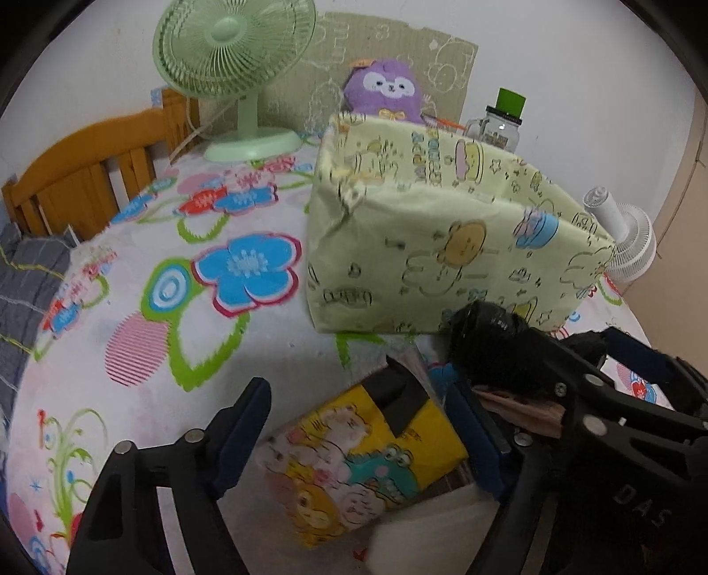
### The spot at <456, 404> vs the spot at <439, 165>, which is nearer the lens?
Between the spot at <456, 404> and the spot at <439, 165>, the lens is nearest to the spot at <456, 404>.

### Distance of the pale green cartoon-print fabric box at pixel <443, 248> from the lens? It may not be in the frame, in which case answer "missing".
The camera sees the pale green cartoon-print fabric box at pixel <443, 248> at a depth of 4.3 inches.

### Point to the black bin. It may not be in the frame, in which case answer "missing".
missing

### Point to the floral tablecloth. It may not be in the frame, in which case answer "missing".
<177, 310>

